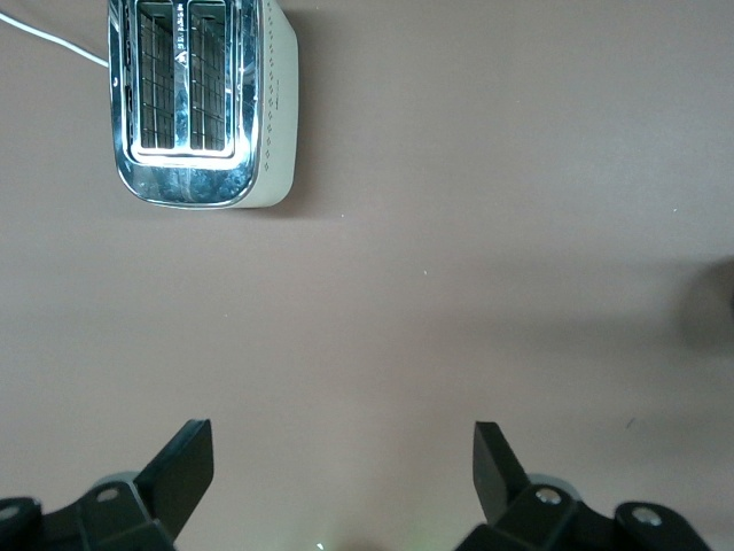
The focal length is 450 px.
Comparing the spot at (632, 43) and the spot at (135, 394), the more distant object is the spot at (135, 394).
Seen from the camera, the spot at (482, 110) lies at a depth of 58 centimeters.
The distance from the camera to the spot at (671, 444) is 64 centimeters.
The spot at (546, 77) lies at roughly 57 centimeters from the camera.
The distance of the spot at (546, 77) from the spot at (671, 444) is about 55 centimeters.
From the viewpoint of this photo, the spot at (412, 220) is 61 centimeters away.
